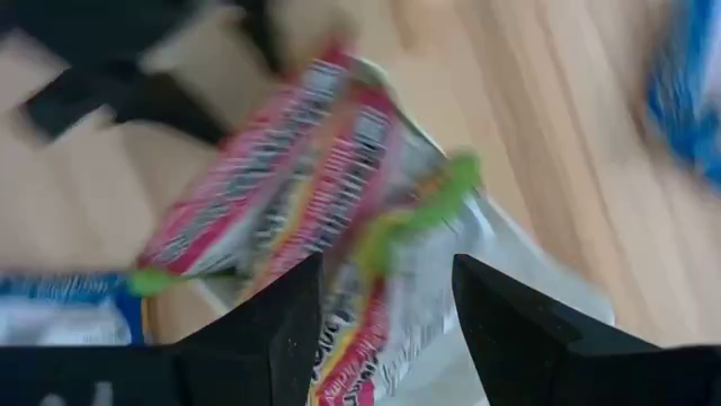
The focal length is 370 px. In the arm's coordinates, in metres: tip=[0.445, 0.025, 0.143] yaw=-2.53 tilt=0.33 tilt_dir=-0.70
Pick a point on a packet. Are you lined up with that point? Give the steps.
Packet: pixel (196, 244)
Spot straight below the gripper: (391, 222)
Gap right in the image ≈ -0.085 m
Gap up in the image ≈ -0.001 m
Image right, in the arm's axes = (cos(yaw), sin(yaw)) = (cos(-2.53), sin(-2.53)) = (-0.819, -0.574)
Image up, in the arm's axes = (-sin(yaw), cos(yaw)) = (0.574, -0.819)
Move = gap right · image right + gap up · image up = -0.085 · (-0.819, -0.574) + (-0.001) · (0.574, -0.819) = (0.069, 0.050) m
New position = tip + move = (0.445, 0.025) + (0.069, 0.050) = (0.514, 0.075) m
Distance to move = √(0.069² + 0.050²) = 0.085 m
Lined up (within 0.02 m)? 0.085 ≥ 0.02, so no
